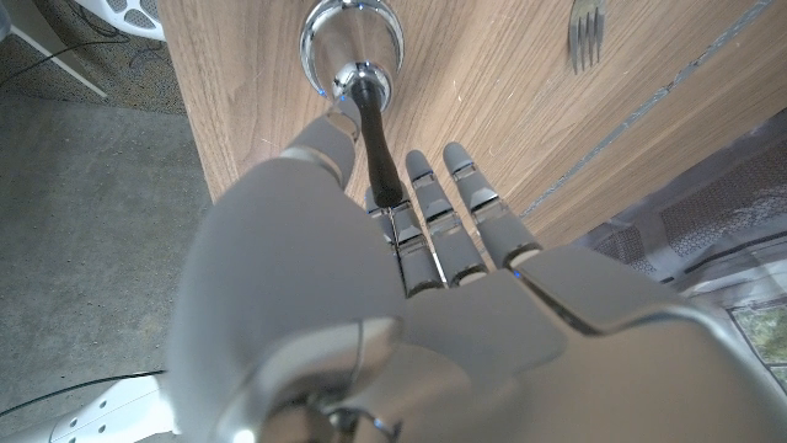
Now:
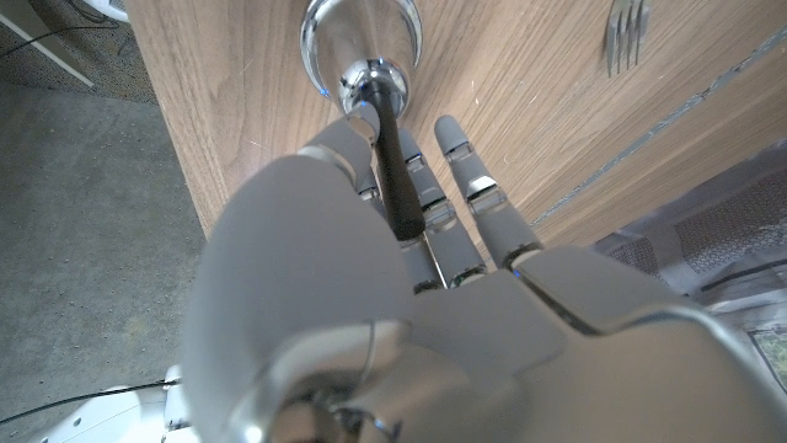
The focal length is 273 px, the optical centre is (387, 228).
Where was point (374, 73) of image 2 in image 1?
[362, 73]
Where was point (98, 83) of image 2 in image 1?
[110, 93]
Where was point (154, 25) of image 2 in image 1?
[185, 42]
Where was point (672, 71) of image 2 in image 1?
[635, 67]
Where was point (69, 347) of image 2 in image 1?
[88, 344]
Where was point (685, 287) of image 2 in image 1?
[670, 270]
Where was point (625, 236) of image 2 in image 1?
[615, 225]
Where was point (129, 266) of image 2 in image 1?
[142, 267]
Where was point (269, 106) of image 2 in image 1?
[278, 107]
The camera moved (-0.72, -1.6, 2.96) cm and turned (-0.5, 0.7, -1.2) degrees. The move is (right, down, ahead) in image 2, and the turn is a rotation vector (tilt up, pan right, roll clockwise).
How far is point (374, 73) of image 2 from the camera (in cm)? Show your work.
Same point in image 1: (362, 73)
Lens distortion: small, but non-square pixels can throw off triangulation
Depth ≈ 13.7 cm
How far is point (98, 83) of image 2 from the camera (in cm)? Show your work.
Same point in image 1: (110, 93)
Lens distortion: small, but non-square pixels can throw off triangulation
Depth ≈ 100.7 cm
